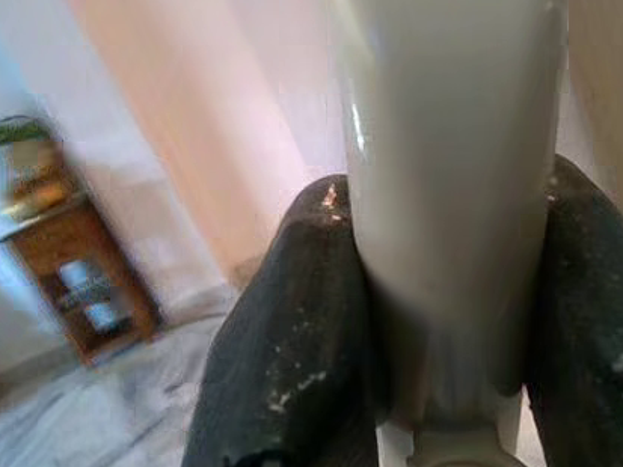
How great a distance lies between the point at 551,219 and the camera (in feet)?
0.214

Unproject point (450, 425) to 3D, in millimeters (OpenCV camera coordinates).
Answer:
(17, 24, 74)

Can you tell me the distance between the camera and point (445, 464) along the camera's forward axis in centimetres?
7.3

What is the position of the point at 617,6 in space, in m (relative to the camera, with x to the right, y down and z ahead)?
(0.401, -0.298, 0.751)

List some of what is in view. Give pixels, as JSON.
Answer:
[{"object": "broom handle", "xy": [444, 79]}]

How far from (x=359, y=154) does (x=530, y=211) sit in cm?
1.8

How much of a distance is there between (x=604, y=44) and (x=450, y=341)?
83.2 cm

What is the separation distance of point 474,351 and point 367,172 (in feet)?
0.080

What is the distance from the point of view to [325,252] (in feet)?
0.225

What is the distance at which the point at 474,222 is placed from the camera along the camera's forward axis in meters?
0.059

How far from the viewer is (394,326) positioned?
69 mm

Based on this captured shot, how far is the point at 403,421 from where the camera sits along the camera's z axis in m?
0.077

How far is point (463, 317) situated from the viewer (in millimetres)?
66

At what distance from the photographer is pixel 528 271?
0.063 meters
